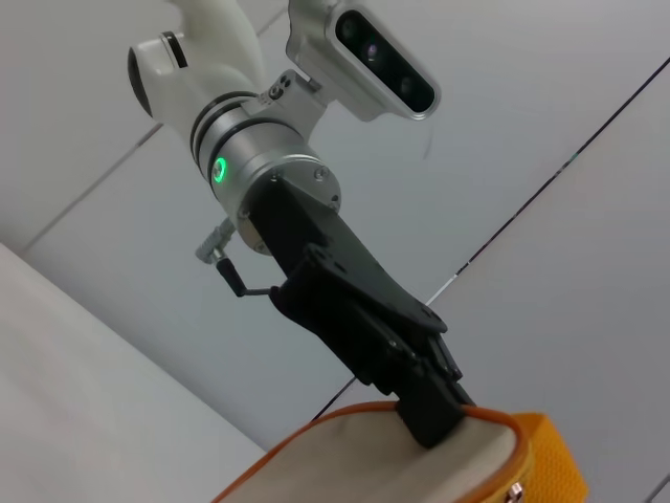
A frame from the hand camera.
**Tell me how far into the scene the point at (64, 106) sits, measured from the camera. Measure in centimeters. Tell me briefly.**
64.0 centimetres, roughly.

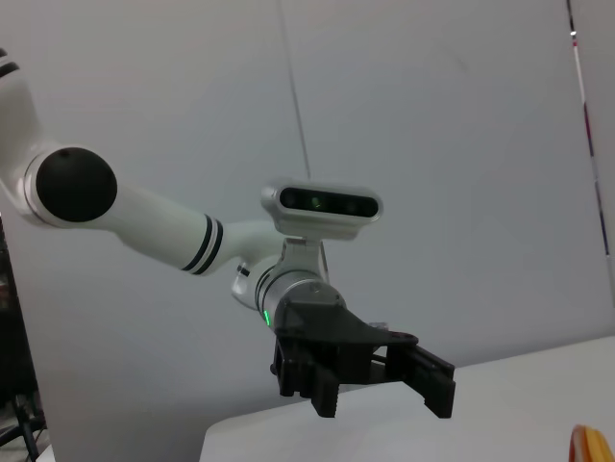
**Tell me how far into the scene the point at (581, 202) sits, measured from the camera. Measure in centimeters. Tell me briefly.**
81.3 centimetres, roughly.

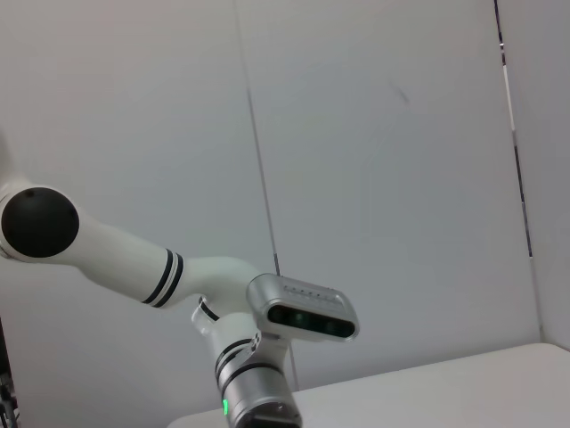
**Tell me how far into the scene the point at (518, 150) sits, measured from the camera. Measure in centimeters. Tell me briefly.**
82.8 centimetres, roughly.

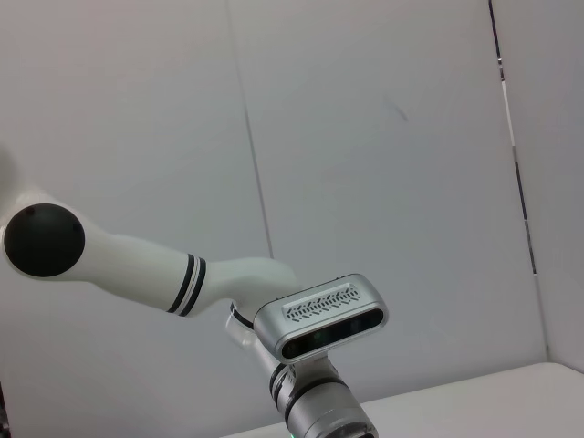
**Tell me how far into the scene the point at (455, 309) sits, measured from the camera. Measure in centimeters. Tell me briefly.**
84.5 centimetres, roughly.

